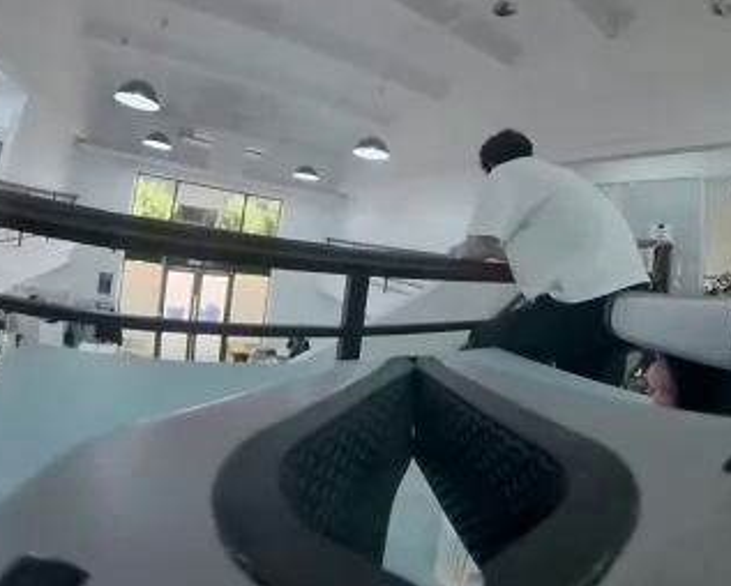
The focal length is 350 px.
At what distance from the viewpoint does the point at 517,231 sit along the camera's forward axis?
43.97 inches

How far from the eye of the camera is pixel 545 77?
3.216 m

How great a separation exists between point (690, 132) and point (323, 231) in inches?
239.69

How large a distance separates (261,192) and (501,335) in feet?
21.242

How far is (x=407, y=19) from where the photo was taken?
125.68 inches

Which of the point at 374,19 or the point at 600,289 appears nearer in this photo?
the point at 600,289

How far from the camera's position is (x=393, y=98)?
498.4 centimetres

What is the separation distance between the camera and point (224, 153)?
6.080 metres

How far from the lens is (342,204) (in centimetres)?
680.8

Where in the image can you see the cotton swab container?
(457, 557)

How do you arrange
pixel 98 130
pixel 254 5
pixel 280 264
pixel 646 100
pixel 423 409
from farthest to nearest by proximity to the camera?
pixel 98 130, pixel 254 5, pixel 646 100, pixel 280 264, pixel 423 409

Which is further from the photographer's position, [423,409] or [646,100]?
[646,100]

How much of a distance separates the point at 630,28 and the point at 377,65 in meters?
3.268

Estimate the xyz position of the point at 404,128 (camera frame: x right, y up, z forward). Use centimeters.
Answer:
(63.4, 276.8, 541.1)

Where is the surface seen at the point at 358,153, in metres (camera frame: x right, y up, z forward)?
(-0.127, 1.913, 4.577)

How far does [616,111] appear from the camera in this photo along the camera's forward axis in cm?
264.9

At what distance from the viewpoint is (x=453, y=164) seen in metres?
4.595

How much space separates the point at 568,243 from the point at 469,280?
37.7cm
